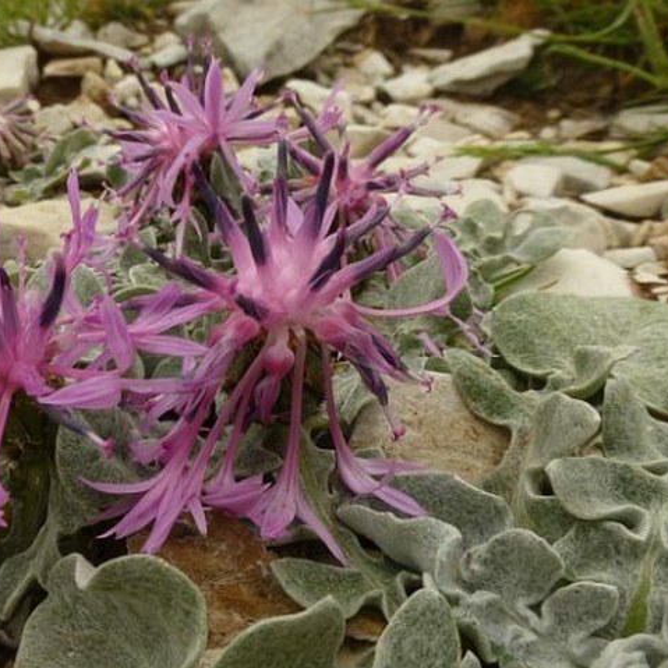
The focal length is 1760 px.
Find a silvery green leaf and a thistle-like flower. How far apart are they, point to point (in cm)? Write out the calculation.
Silvery green leaf: pixel (66, 505), depth ~ 26.4 cm
Thistle-like flower: pixel (274, 360), depth ~ 24.5 cm
Offset across the image ~ 3.8 cm
Depth offset = 26.4 - 24.5 = 1.9 cm
Total distance = sqrt(offset across the image**2 + depth offset**2) = sqrt(3.8**2 + 1.9**2) = 4.2 cm
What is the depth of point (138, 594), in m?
0.24
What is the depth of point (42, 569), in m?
0.26
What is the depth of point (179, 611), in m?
0.24
